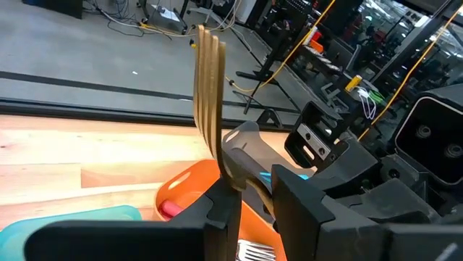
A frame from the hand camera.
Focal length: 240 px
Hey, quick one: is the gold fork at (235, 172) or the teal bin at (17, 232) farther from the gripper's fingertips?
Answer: teal bin
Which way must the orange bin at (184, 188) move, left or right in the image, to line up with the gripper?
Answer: right
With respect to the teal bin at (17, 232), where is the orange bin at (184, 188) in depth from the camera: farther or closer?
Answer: farther
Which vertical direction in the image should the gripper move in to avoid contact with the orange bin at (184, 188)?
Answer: up
